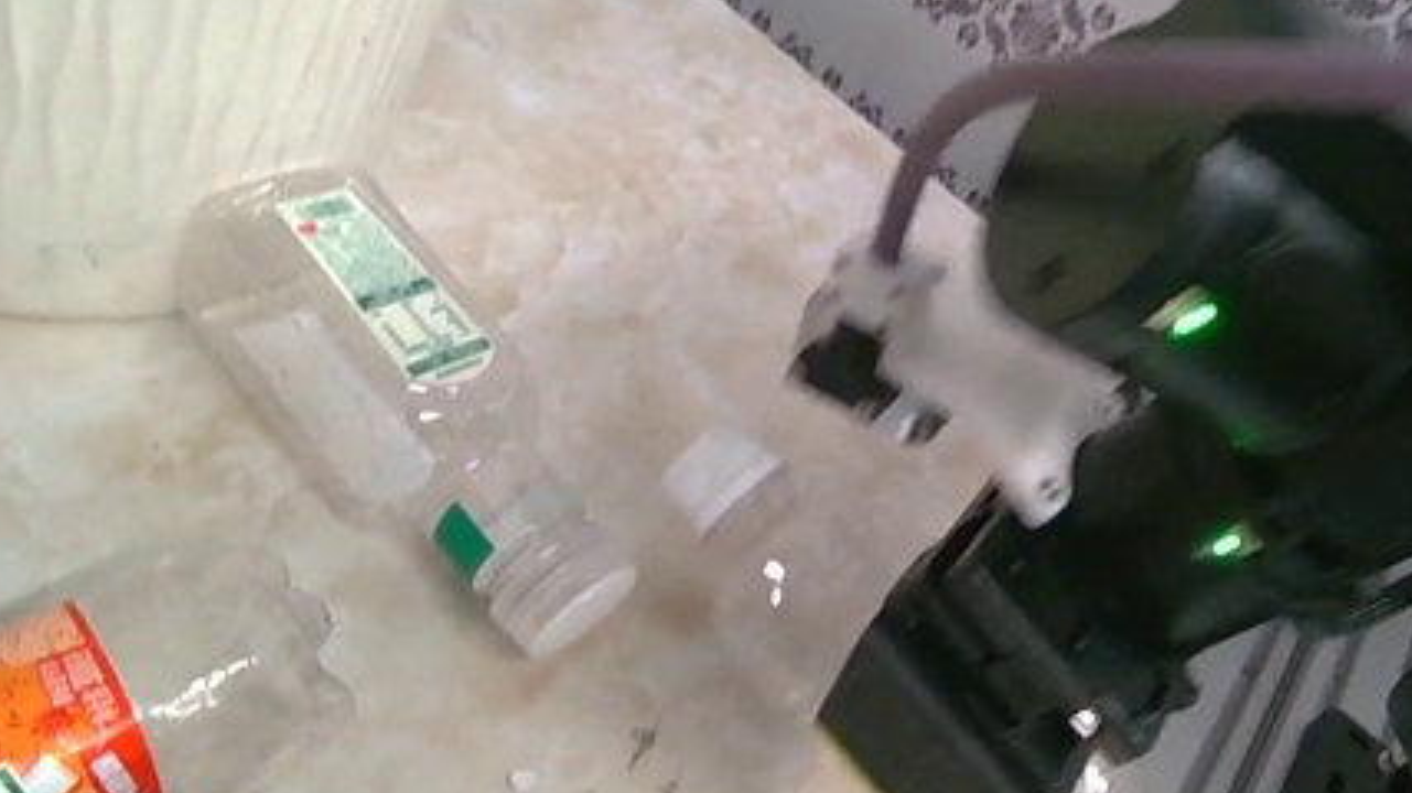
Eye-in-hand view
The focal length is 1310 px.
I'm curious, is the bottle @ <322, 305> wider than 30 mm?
yes
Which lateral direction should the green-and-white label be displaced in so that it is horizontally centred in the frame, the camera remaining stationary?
right
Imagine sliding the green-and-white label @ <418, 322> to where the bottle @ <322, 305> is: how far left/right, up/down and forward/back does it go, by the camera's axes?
left 26 mm / up 4 mm / back 5 mm
